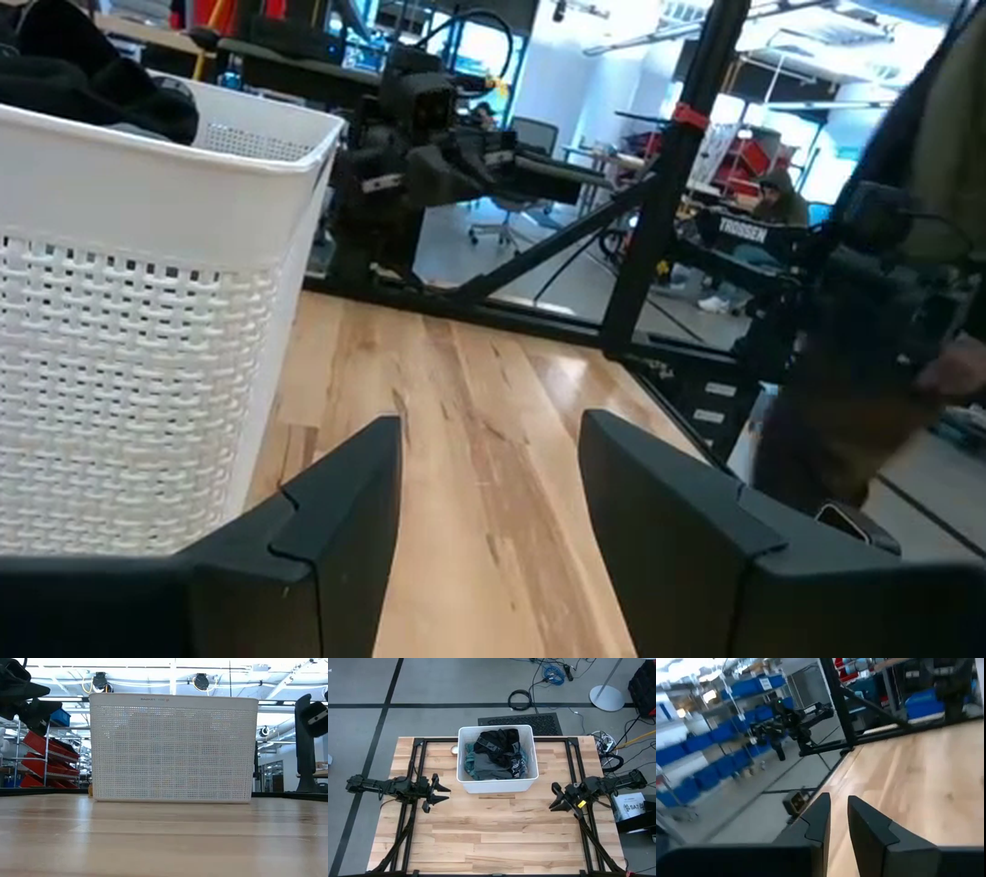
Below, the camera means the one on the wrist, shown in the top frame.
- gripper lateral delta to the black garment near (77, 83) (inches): left 6.8
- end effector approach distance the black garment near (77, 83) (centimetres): 18.2
